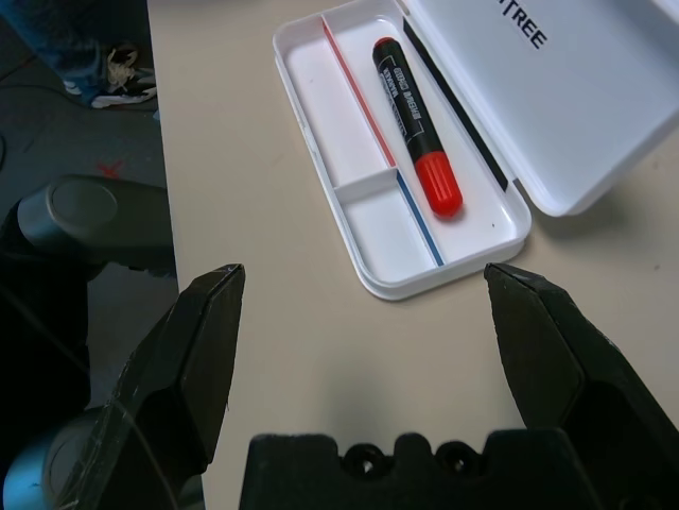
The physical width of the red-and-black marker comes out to 17 mm.
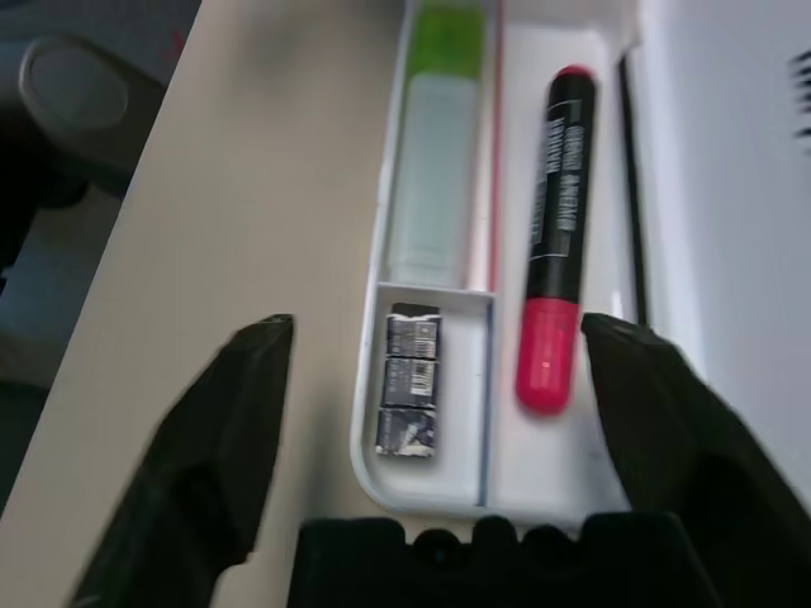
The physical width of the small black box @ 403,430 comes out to 15 mm.
